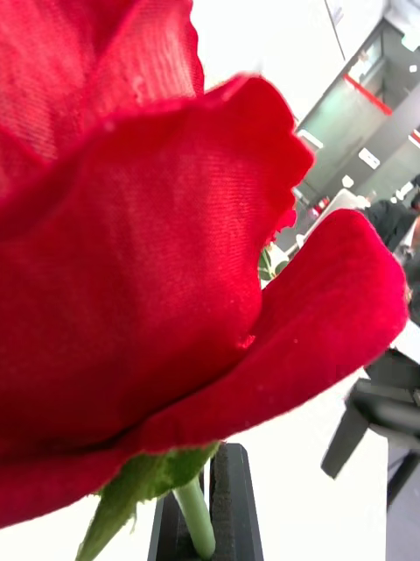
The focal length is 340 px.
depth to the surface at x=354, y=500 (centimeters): 53.8
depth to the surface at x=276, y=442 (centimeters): 52.6
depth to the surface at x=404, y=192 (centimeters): 413.9
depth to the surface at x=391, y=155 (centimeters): 411.5
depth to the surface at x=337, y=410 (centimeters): 69.2
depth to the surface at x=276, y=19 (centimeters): 286.8
